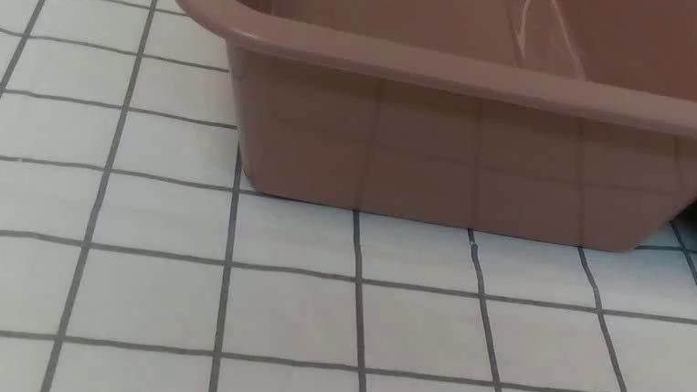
The box near (497, 160) sits 29 cm from the camera.
The point at (429, 5) and the point at (338, 237) differ in depth, and the closer of them is the point at (338, 237).
The picture puts the point at (656, 153) at a depth of 28 cm.
In the depth comparison of the point at (398, 213) and the point at (279, 34), the closer one is the point at (279, 34).
The picture puts the point at (257, 297) at a depth of 29 cm.
The camera sees the point at (52, 280) at a depth of 27 cm.
